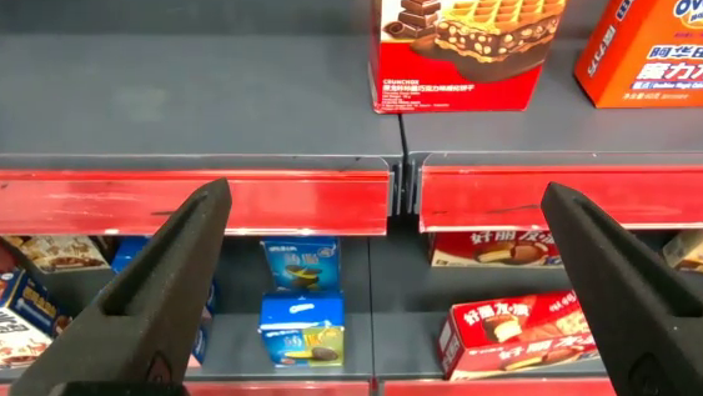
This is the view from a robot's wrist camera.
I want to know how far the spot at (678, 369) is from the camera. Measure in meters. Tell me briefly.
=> Roughly 0.068 m.
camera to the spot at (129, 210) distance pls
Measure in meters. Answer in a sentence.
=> I'd say 0.248 m.
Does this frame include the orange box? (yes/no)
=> yes
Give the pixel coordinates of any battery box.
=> I can't tell, because I don't see any battery box.
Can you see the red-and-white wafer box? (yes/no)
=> yes
